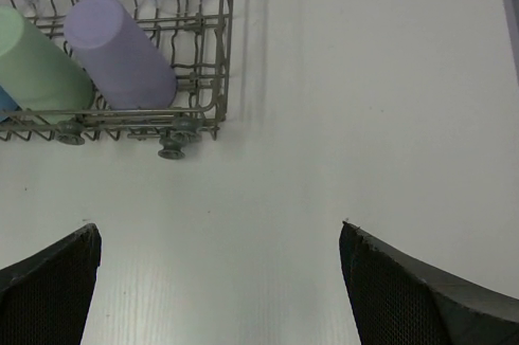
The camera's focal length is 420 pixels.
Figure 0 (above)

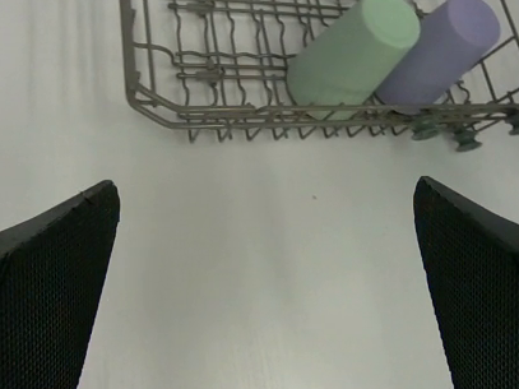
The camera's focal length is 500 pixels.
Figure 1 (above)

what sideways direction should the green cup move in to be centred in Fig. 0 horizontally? right
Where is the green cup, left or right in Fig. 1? right
